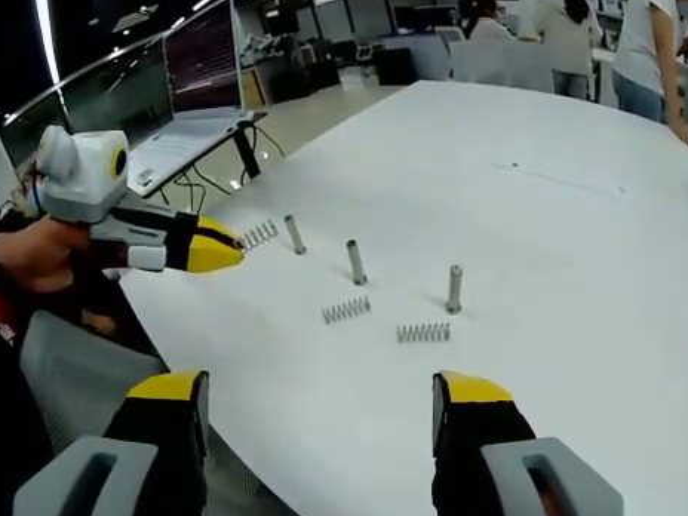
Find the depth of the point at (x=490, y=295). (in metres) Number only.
0.311

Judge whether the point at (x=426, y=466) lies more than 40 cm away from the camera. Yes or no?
No

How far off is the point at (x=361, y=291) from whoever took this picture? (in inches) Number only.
14.0

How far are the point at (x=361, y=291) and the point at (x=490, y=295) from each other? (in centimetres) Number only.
14.5

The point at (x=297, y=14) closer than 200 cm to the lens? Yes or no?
No

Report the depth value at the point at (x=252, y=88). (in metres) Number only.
4.410

